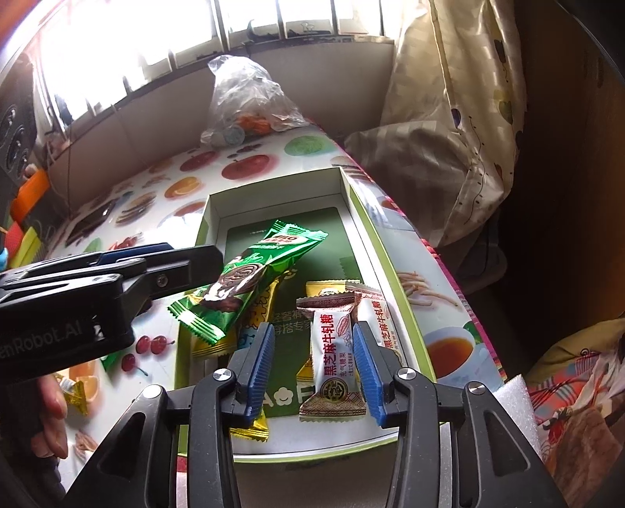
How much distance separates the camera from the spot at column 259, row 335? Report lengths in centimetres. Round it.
11
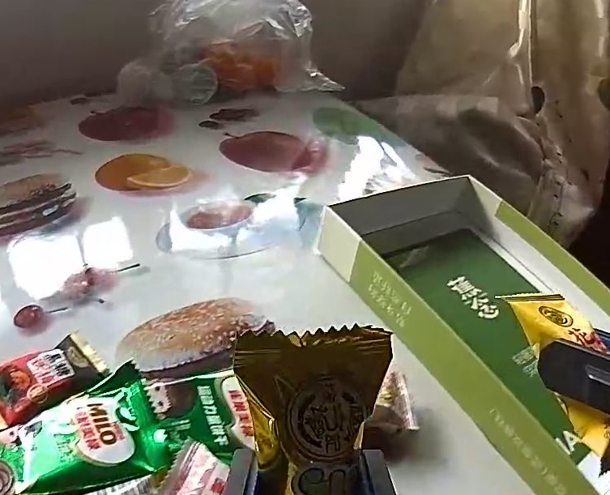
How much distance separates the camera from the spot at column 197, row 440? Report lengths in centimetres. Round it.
20
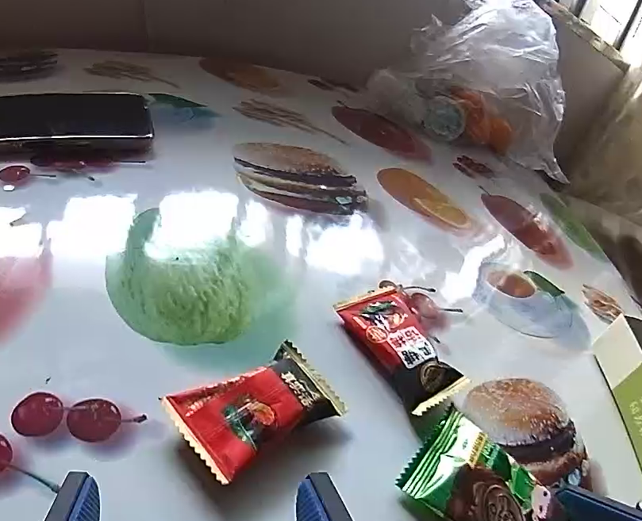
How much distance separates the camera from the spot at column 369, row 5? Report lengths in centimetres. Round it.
51
